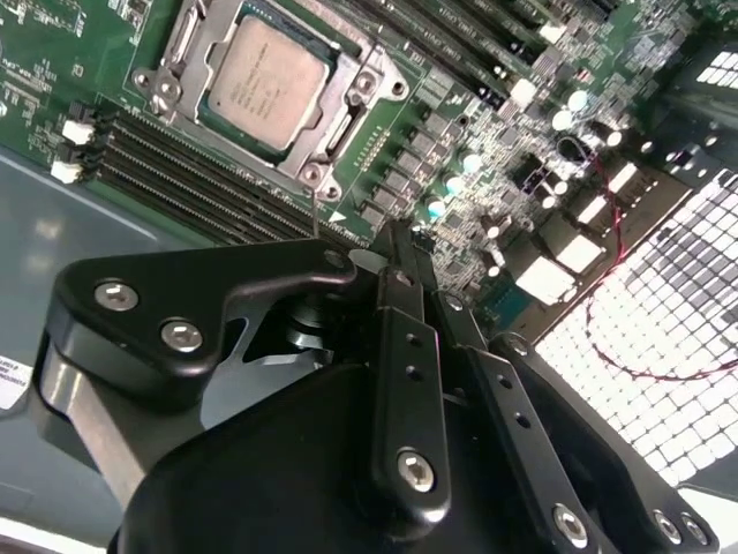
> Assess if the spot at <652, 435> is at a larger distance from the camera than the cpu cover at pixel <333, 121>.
No.
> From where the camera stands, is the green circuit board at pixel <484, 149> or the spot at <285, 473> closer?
spot at <285, 473>
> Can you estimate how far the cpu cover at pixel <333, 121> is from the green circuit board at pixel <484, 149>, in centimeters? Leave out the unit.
7.0
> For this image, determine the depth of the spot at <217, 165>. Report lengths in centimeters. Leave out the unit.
21.2
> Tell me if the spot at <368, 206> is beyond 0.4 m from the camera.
No.
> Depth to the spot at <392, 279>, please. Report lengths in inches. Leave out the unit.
4.7
